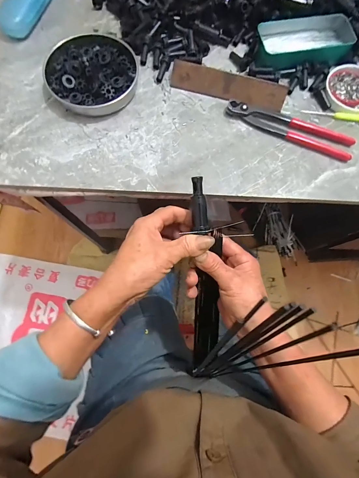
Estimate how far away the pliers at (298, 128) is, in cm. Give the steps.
Edge pixels: (226, 107), (350, 154)
Actual size across the view ≈ 20.2 cm
Apparent size = √((350 − 226)² + (154 − 107)²) = 133 px
Focal length ≈ 250 px
Distance = focal length × actual size / apparent size = 250 × 20.2 / 133 = 38.0 cm
